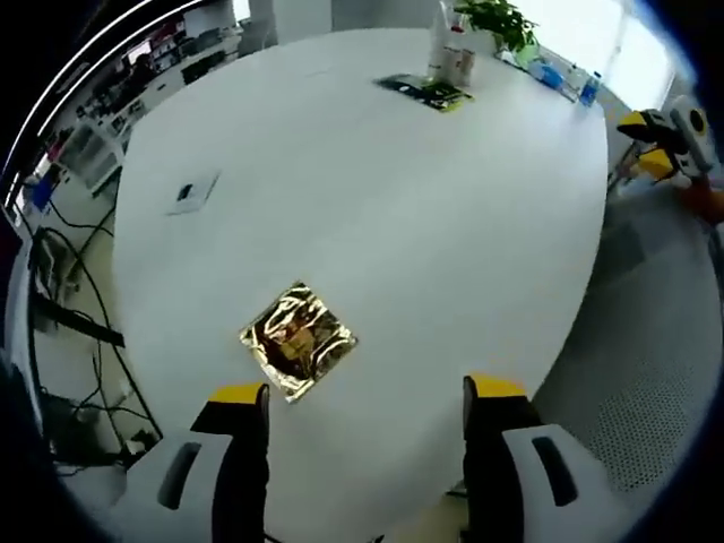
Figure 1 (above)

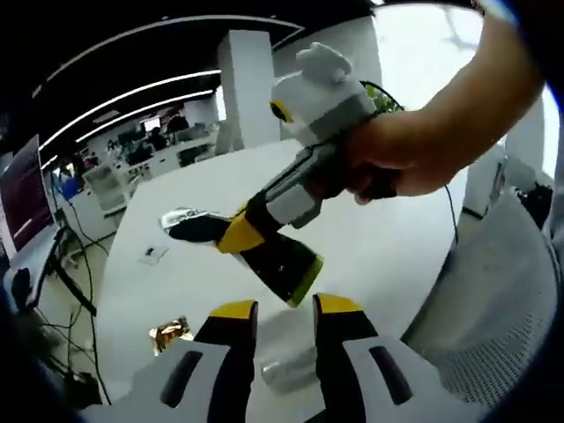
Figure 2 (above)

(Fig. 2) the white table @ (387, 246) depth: 28.1 cm.
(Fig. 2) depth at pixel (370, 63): 175.9 cm.
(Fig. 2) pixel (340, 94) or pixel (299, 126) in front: Pixel (340, 94).
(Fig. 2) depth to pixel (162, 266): 28.0 cm.
